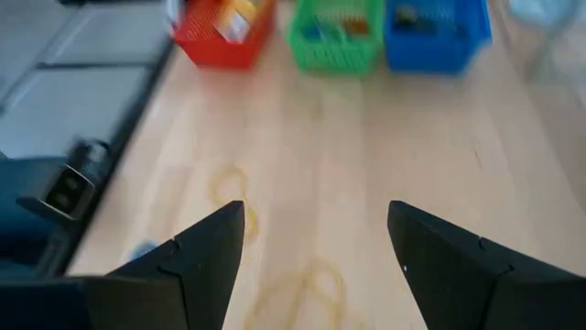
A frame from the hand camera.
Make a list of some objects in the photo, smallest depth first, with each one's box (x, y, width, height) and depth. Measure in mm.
1. yellow cord: [244, 259, 122, 71]; 254 mm
2. yellow cord: [208, 165, 50, 80]; 285 mm
3. green plastic basket: [288, 0, 96, 74]; 362 mm
4. blue plastic basket: [385, 0, 106, 75]; 406 mm
5. small blue object: [302, 23, 19, 19]; 417 mm
6. red plastic basket: [175, 0, 100, 69]; 429 mm

